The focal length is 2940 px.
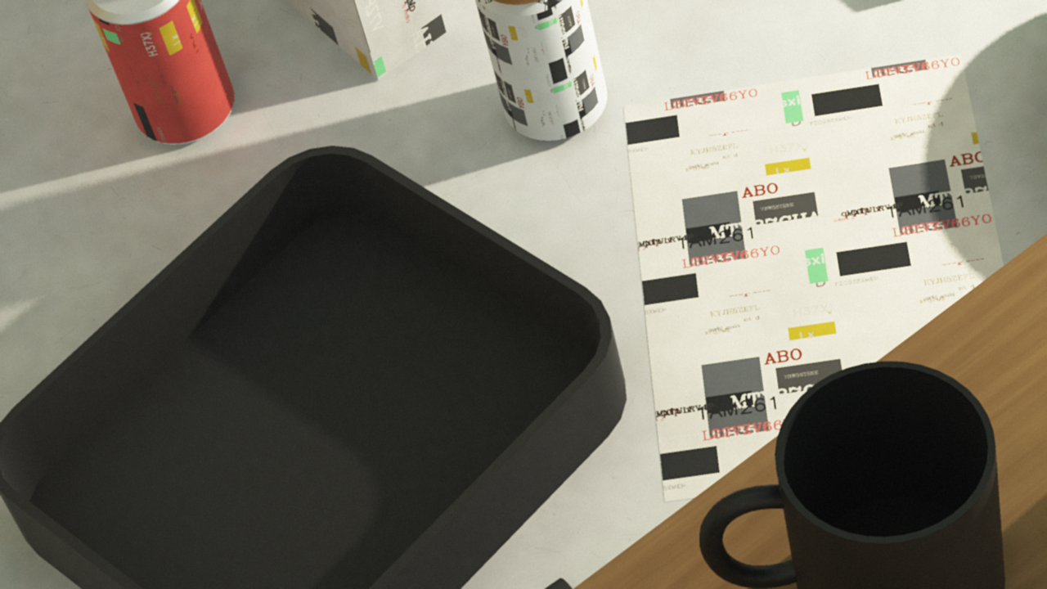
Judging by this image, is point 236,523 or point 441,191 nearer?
point 236,523

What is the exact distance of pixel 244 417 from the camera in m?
1.72

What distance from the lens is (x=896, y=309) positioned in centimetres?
169.6

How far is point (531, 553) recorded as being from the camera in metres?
1.64

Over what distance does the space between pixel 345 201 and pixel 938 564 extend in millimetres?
704

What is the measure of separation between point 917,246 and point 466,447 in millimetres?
290

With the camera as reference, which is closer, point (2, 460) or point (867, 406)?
point (867, 406)

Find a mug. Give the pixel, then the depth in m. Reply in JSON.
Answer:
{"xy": [877, 483], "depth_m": 1.269}

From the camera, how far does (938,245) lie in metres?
1.72

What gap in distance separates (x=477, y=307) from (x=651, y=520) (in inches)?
7.42

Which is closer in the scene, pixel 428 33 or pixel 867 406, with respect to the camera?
pixel 867 406

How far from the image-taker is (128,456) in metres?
1.72

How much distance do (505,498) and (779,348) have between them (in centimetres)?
19.1

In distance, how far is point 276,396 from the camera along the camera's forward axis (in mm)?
1730

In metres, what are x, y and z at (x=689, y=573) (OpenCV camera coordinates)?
(0.072, 0.121, 1.278)

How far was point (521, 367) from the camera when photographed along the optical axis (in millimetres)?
1712

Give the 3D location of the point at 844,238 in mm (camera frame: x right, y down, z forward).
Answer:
(190, -33, 1734)

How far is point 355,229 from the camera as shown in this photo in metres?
1.80
